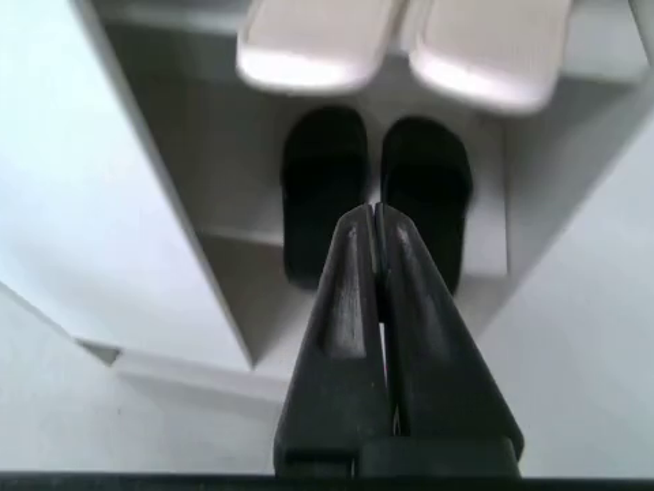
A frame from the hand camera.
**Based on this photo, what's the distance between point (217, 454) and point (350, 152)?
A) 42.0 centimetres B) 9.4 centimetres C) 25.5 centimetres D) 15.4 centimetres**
A)

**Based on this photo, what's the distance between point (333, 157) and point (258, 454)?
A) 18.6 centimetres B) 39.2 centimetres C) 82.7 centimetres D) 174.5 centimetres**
B)

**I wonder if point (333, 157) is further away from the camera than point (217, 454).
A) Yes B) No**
B)

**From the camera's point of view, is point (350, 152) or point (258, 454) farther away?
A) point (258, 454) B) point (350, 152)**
A)

